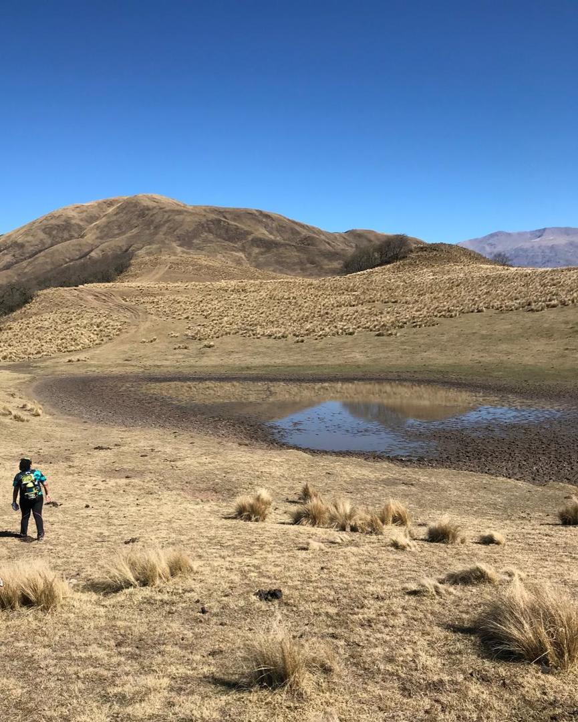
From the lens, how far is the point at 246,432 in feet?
63.4

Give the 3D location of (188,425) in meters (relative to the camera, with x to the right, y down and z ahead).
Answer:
(-3.96, 2.53, 20.59)

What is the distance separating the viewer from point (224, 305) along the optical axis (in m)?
63.9

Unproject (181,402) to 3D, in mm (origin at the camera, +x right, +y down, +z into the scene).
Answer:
(-5201, 1987, 25391)

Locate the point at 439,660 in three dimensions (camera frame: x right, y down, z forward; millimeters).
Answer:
(1400, 2791, 4891)

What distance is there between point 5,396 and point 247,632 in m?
24.5

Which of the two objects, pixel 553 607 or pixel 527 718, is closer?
pixel 527 718

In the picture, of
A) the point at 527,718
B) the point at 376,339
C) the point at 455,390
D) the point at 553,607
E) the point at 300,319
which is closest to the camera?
the point at 527,718

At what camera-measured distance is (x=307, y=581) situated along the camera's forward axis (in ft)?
22.9

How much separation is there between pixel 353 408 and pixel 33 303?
5515 centimetres

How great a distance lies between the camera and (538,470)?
46.0 ft

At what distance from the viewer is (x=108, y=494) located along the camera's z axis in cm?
1212

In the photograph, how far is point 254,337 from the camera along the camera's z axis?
1875 inches

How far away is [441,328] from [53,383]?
29.2 metres

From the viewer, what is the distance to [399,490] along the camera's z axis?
12.6 m

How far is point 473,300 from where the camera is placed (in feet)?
165

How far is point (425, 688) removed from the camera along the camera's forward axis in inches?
176

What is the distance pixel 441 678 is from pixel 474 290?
54.5 m

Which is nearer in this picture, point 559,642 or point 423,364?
point 559,642

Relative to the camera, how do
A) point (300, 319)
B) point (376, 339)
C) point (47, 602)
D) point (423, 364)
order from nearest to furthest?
point (47, 602)
point (423, 364)
point (376, 339)
point (300, 319)

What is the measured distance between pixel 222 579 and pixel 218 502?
469 cm

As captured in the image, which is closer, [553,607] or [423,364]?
[553,607]

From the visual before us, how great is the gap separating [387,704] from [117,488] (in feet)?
31.9
